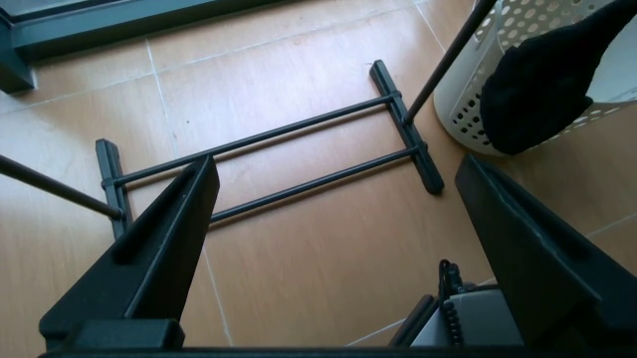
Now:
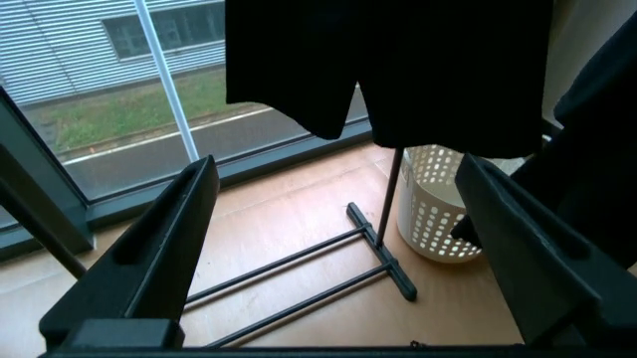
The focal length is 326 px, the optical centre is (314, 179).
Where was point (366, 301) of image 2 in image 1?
[381, 189]
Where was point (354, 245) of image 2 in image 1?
[375, 118]
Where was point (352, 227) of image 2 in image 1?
[376, 94]
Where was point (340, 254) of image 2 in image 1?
[356, 127]
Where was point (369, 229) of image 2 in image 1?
[398, 100]
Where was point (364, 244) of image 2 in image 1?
[387, 118]
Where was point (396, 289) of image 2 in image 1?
[418, 179]
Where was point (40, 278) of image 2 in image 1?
out of view
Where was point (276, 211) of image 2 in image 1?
[277, 60]
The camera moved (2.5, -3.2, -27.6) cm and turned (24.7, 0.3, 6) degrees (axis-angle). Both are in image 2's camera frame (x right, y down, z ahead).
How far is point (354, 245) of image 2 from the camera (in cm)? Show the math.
Same point in image 1: (375, 118)
Lens distortion: small
Without the rotation = (375, 118) rotated by (-24.7, -0.3, -6) degrees = (375, 254)
Parallax in x = 375 − 354 = 21 px
Pixels from centre = 375 − 314 = 61 px
Depth = (focal length × move right − pixels from centre × move ahead) / parallax = (326 × 2.5 − 61 × (-27.6)) / 21 = (815 − (-1683.6)) / 21 = 2498.6 / 21 = 119.0 cm
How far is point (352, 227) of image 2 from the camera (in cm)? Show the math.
Same point in image 1: (376, 94)
Lens distortion: small
Without the rotation = (376, 94) rotated by (-24.7, -0.3, -6) degrees = (371, 231)
Parallax in x = 371 − 352 = 19 px
Pixels from centre = 371 − 314 = 57 px
Depth = (focal length × move right − pixels from centre × move ahead) / parallax = (326 × 2.5 − 57 × (-27.6)) / 19 = (815 − (-1573.2)) / 19 = 2388.2 / 19 = 125.7 cm
